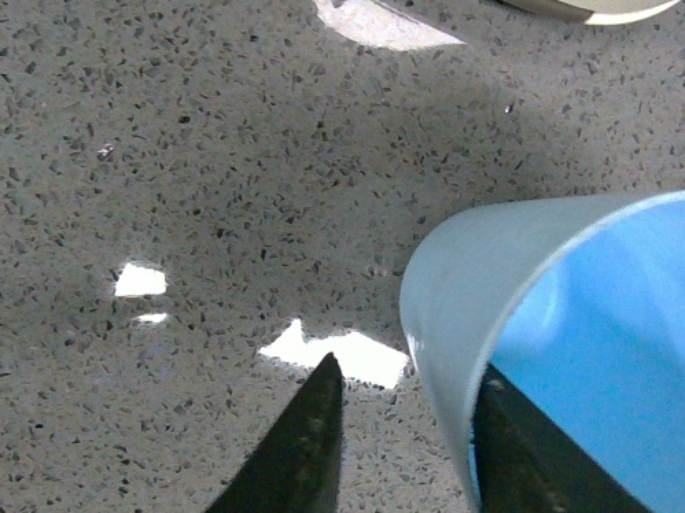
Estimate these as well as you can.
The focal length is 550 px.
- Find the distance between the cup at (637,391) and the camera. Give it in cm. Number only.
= 13.7
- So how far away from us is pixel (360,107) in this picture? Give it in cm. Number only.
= 15.8
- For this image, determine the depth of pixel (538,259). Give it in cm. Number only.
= 8.5
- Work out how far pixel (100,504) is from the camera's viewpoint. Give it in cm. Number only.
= 15.7
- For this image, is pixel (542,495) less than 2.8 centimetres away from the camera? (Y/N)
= N
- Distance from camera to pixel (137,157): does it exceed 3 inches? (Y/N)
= Y
